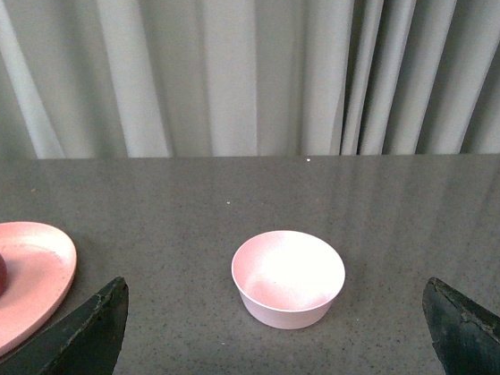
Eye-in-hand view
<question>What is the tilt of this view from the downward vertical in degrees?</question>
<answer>61</answer>
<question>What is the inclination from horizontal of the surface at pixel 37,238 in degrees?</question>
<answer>46</answer>
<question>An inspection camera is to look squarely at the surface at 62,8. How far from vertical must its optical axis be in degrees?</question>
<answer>87</answer>
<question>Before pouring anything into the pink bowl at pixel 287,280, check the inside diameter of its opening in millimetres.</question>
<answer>121</answer>
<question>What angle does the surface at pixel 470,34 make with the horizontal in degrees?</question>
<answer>84</answer>
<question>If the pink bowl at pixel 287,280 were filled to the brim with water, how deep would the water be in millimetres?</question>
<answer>38</answer>
